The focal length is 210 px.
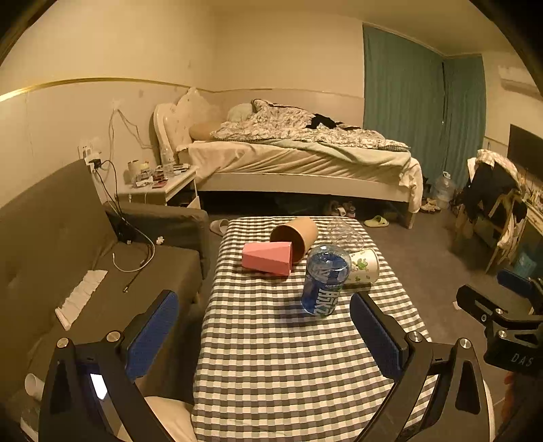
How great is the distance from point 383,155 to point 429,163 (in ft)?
7.918

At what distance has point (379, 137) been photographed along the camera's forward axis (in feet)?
5.671

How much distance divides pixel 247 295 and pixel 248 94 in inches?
114.03

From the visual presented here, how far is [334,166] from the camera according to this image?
4.551 feet

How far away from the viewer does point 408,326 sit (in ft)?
0.947

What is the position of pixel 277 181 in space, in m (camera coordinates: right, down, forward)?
(0.095, -0.372, 1.472)

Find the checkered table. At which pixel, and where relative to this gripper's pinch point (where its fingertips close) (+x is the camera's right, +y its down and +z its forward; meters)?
[288, 357], offset (0.038, 0.151, 0.140)

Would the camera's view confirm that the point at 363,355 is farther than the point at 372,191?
No

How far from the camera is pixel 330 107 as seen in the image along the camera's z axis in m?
2.426

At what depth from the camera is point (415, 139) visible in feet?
8.081

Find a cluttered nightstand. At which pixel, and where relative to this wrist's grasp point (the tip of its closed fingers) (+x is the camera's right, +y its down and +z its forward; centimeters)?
[163, 184], offset (-56.2, -30.7, 92.2)

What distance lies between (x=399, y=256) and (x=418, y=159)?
2.505m

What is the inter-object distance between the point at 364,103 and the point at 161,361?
342.6 centimetres

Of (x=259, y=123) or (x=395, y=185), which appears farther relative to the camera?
(x=259, y=123)

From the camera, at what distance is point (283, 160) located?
4.635 feet

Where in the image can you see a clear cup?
(344, 235)

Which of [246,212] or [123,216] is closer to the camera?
[123,216]

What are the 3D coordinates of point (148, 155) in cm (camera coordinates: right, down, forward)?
(-85.9, -57.2, 130.9)

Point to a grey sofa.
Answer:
[68, 245]

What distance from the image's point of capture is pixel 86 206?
0.679 m

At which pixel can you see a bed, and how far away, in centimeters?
[305, 160], 139.1 centimeters

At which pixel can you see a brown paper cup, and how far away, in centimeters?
(295,235), 43.0 centimeters

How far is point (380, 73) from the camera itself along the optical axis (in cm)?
204.7
